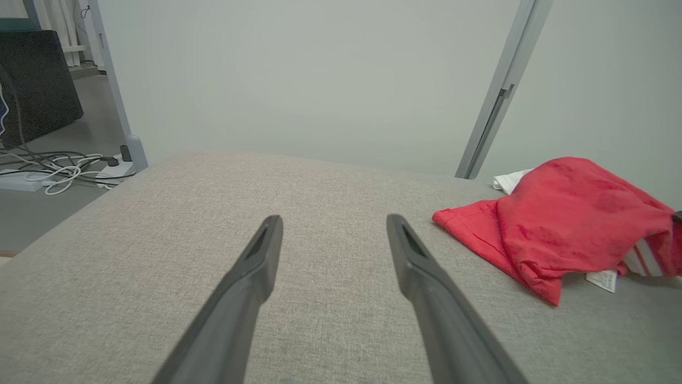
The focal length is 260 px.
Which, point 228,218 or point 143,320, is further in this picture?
point 228,218

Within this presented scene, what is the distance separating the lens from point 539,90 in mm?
628

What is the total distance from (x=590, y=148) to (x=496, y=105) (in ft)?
0.971

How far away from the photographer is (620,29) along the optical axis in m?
0.538

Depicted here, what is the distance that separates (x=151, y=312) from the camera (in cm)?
18.8

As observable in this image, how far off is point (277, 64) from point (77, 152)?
115.6 centimetres

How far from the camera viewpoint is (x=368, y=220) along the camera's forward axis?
0.300m

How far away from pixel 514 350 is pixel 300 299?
164 millimetres

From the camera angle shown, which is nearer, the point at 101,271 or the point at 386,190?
the point at 101,271

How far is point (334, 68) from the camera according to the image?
0.632 metres

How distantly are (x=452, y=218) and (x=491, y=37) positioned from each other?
0.522 m

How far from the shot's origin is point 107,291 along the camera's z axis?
0.199 m

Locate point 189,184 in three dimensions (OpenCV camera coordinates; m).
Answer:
(-0.198, -0.025, 0.340)

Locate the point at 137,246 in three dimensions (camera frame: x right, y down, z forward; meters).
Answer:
(-0.191, 0.040, 0.240)

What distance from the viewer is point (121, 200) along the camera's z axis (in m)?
0.307

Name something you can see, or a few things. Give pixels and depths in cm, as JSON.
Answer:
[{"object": "garment", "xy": [565, 224], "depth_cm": 26.5}]

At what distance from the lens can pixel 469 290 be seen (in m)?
0.227

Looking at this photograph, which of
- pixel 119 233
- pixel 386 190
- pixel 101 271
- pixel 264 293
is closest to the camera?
pixel 264 293
